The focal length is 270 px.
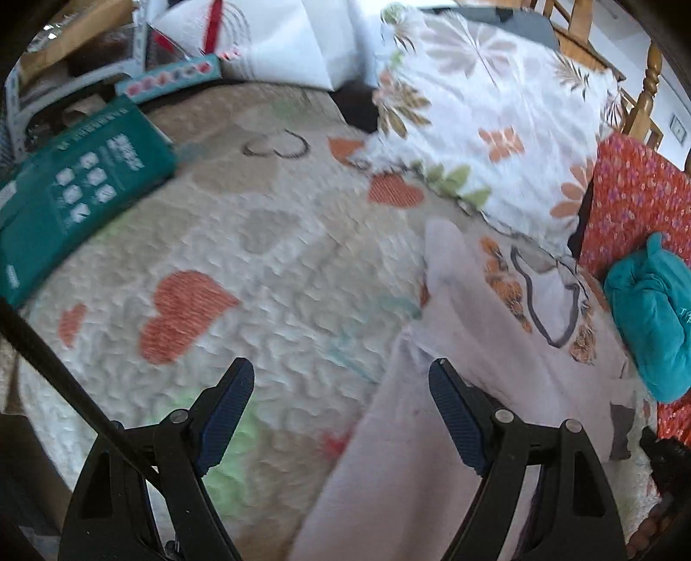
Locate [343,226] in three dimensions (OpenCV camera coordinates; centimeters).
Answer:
(0.2, -6.7, 27.7)

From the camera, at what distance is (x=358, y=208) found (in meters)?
0.30

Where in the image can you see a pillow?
(488, 112)

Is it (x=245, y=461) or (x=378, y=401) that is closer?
(x=245, y=461)

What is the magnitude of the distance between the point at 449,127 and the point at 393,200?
15.6cm

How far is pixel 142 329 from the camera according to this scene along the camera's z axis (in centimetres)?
16.7

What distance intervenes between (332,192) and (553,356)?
0.32 meters

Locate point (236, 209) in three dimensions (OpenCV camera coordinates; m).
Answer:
(-0.113, -0.086, 0.261)

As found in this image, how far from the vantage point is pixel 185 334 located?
0.576 feet

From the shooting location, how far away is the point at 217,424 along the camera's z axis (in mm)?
72

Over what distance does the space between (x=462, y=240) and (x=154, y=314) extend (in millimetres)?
322

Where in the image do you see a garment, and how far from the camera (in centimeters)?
(421, 417), 16.8 centimeters

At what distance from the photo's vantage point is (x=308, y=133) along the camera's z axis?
40.2cm

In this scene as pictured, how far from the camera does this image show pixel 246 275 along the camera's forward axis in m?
0.22

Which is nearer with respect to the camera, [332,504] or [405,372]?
[332,504]

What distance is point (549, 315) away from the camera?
10.23 inches

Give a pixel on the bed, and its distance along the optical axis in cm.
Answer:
(259,268), 22.7 cm

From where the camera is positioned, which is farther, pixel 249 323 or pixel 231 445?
pixel 249 323

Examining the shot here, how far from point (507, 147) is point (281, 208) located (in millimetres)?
330

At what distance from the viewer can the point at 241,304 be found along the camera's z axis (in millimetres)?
202
